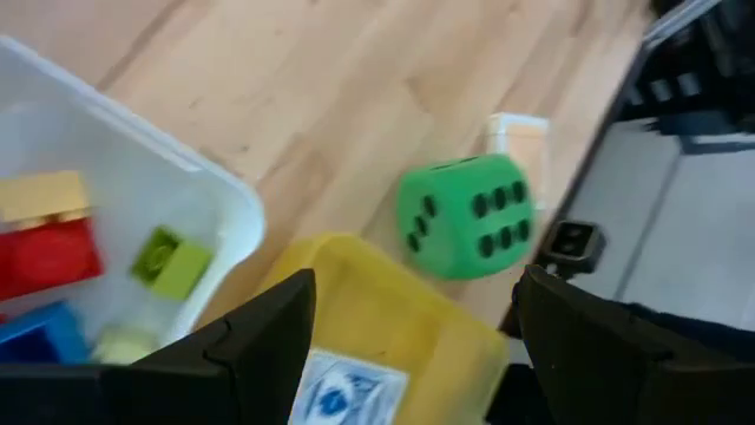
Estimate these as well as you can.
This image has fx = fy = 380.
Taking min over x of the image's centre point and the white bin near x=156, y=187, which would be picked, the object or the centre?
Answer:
The object
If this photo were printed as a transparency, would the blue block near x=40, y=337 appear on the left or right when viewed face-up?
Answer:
Left
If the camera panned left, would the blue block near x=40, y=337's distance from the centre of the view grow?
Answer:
No
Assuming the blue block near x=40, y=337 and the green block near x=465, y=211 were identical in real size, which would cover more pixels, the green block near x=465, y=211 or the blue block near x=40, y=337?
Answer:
The blue block
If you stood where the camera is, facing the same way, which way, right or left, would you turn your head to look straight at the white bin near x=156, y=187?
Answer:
Left
